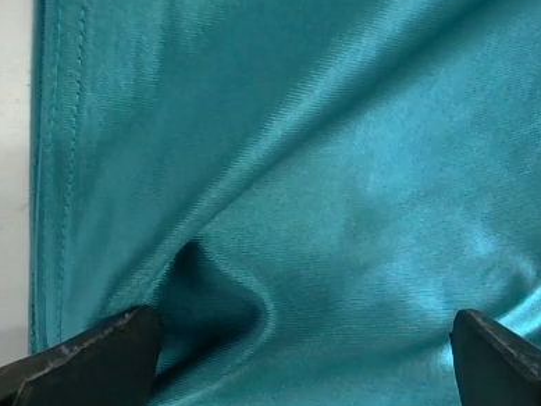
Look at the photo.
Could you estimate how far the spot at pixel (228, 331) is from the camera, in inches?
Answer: Around 6.3 inches
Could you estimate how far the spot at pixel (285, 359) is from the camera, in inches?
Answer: Around 6.7 inches
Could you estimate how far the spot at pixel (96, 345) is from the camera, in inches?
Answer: Around 4.5 inches
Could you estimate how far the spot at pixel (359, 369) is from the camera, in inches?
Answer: Around 7.2 inches
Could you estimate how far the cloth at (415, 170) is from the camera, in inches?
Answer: Around 6.3 inches
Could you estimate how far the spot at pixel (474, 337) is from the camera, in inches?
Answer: Around 4.7 inches
